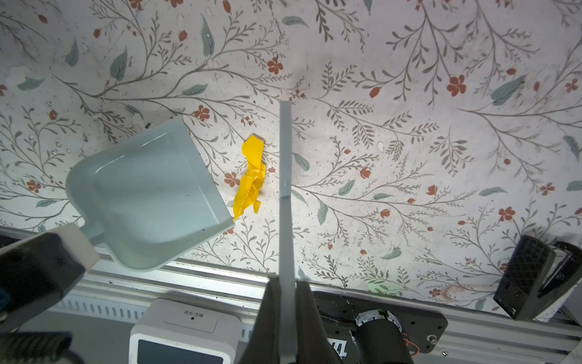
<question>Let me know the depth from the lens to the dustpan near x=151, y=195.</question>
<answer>240 mm.</answer>
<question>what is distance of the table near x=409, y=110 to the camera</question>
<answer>209 mm.</answer>
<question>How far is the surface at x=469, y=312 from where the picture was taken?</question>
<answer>294 mm.</answer>
